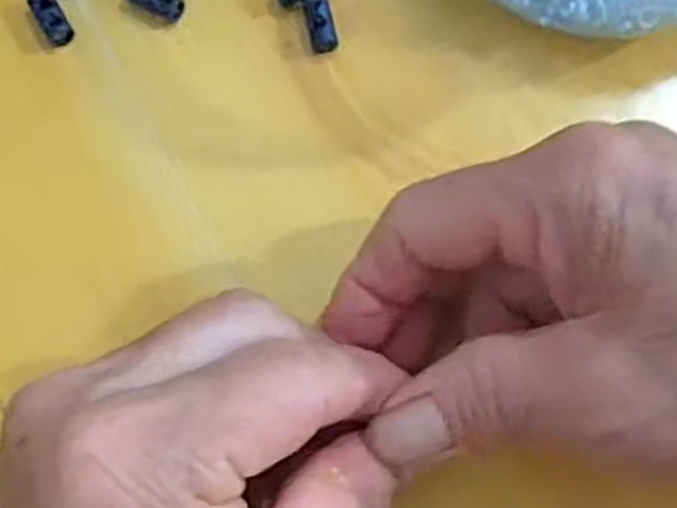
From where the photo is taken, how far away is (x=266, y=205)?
0.807 ft

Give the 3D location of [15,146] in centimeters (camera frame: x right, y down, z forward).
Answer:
(-9.4, -3.1, 25.5)

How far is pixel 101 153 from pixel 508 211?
0.423 feet

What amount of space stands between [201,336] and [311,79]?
4.00 inches

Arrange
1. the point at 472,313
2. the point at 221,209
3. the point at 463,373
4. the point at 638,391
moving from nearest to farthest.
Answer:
the point at 638,391 → the point at 463,373 → the point at 472,313 → the point at 221,209

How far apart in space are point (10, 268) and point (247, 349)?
0.305 feet

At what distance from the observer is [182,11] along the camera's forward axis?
0.264 meters

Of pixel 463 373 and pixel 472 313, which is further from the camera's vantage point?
pixel 472 313

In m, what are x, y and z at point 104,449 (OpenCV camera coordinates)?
(-0.041, 0.034, 0.153)

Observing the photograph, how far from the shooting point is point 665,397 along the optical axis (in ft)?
0.522

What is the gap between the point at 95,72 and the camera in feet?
0.856

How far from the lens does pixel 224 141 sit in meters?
0.253

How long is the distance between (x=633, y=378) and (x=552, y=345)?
0.019 meters

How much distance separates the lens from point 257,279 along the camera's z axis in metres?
0.238

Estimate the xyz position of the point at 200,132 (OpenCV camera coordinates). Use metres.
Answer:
(-0.040, -0.035, 0.254)

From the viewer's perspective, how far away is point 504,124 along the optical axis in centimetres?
24.9

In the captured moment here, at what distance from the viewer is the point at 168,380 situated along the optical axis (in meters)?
0.175

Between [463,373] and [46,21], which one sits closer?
[463,373]

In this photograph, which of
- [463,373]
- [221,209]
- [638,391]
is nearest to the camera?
[638,391]

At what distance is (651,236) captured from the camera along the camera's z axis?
16.2cm

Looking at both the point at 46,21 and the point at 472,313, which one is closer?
the point at 472,313

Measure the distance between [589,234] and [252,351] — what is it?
0.072 meters

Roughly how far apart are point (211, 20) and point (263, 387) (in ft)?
0.442
